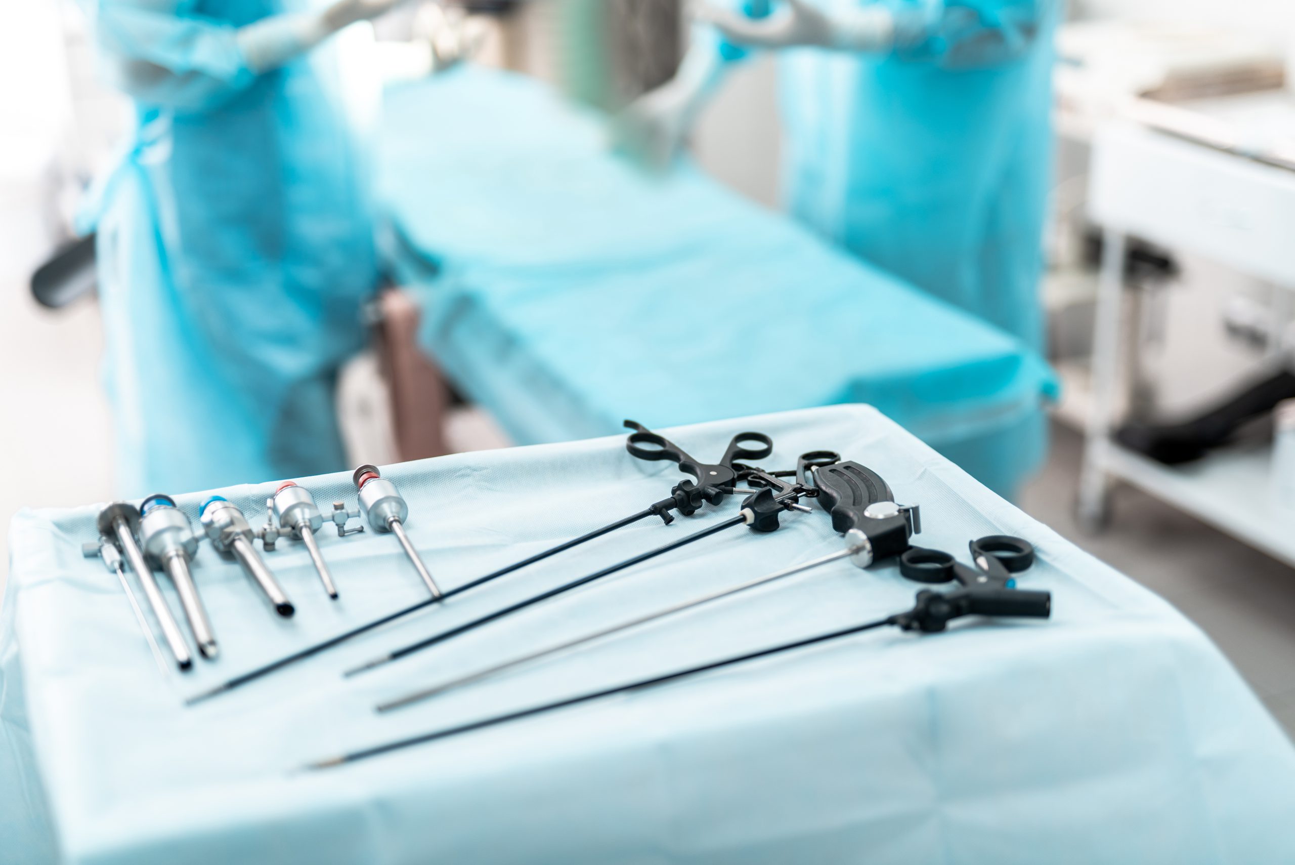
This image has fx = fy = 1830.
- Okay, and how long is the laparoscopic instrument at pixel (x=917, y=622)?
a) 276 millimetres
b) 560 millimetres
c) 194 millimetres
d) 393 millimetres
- d
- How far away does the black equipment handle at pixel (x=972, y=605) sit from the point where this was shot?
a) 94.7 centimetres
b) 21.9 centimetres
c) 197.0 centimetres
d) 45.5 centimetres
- a
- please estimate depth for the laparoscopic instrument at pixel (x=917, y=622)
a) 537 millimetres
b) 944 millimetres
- b
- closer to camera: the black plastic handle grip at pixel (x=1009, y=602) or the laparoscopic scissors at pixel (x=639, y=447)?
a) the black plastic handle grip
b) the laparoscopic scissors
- a
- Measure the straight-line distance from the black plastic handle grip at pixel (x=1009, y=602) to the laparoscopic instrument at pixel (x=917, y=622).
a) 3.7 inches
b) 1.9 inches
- b
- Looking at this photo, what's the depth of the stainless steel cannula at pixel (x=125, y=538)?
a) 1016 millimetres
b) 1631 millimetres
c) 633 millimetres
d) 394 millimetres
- a
